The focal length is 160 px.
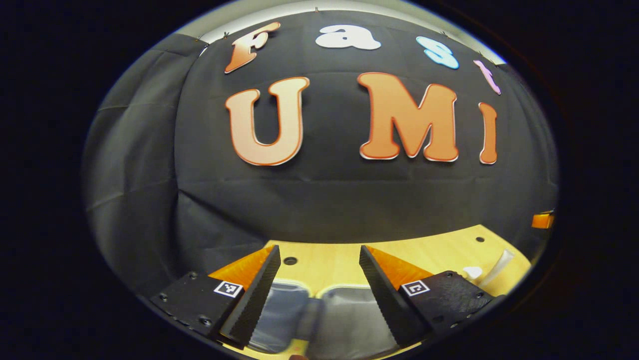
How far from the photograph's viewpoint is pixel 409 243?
1.933ft

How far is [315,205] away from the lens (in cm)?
57.7

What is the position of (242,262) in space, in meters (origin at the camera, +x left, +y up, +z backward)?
(0.064, -0.077, -0.109)

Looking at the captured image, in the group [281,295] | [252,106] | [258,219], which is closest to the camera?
[281,295]

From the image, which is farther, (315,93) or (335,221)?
(335,221)

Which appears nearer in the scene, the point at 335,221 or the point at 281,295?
the point at 281,295

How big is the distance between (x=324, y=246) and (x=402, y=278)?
24.20 inches

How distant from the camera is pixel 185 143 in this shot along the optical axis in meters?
0.512

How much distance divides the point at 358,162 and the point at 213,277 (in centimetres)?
48.5

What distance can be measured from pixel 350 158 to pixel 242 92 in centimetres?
46.8

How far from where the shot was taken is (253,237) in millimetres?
694

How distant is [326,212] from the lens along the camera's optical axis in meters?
0.584

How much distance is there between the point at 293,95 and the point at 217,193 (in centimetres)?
53.8

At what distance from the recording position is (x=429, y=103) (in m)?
0.369

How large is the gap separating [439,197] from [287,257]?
0.664 meters

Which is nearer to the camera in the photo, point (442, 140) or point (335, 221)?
point (442, 140)

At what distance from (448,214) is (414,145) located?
1.349ft

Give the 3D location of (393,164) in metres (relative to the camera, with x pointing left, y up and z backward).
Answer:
(-0.244, 0.069, -0.477)

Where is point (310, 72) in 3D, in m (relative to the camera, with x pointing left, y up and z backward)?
(0.027, 0.395, -0.392)

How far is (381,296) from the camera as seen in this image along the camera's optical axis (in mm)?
78

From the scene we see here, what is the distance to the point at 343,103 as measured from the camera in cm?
42.2

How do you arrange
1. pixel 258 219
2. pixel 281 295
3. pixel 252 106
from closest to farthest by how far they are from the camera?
1. pixel 281 295
2. pixel 252 106
3. pixel 258 219

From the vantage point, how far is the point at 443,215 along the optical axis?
1.747 feet
